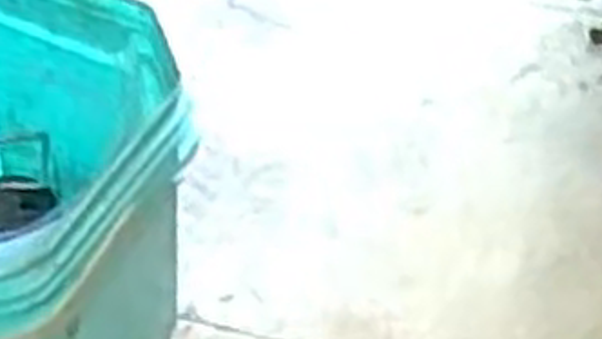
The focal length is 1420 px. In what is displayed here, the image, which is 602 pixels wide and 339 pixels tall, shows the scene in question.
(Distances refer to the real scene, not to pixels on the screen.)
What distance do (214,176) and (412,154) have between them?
153 millimetres

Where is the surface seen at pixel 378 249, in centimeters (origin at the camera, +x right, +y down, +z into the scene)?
(5.5, 5.7, 102.4)

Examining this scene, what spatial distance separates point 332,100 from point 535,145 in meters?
0.166

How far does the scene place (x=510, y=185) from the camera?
1.073 meters

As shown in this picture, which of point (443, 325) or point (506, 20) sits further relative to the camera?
point (506, 20)

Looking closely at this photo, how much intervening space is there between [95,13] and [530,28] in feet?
1.483

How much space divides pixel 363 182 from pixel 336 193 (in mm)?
24

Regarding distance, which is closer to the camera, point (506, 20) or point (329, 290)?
point (329, 290)

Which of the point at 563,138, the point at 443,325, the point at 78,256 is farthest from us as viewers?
the point at 563,138

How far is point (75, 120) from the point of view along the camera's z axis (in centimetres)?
95.0

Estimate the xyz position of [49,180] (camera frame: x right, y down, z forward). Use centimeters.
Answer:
(-17.3, 0.7, 96.9)

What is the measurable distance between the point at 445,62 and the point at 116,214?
1.584ft

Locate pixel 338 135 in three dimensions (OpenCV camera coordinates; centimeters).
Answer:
(2.9, -2.7, 111.8)

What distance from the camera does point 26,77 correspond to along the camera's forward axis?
0.957m

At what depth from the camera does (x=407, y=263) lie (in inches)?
39.95

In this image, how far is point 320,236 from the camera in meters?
1.032

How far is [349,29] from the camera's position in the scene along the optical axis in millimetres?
1211

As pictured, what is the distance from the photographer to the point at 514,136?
3.638 feet

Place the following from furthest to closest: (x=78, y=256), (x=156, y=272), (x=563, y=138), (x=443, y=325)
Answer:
1. (x=563, y=138)
2. (x=443, y=325)
3. (x=156, y=272)
4. (x=78, y=256)

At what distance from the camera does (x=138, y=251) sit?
81.9 cm

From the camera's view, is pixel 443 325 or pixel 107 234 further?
pixel 443 325

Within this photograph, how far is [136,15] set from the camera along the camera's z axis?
0.864 metres

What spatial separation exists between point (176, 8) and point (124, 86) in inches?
13.18
